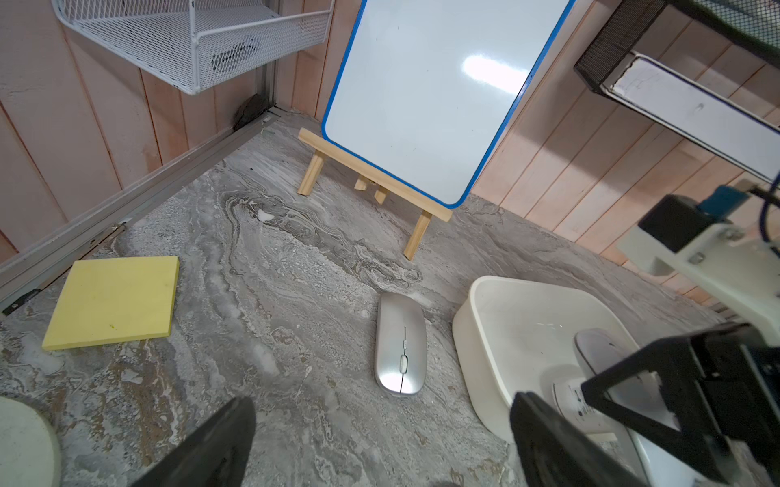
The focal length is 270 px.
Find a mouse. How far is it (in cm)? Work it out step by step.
Location: (402, 339)
Endpoints: (399, 395), (403, 295)
Size in the image = √((403 − 399)² + (395 − 295)²) = 100 px
True size ≈ 10.1 cm
Depth = focal length × true size / size in the image = 270 × 10.1 / 100 = 27.3 cm
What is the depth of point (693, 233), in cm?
15.5
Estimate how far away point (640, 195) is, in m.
0.548
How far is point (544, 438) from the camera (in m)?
0.078
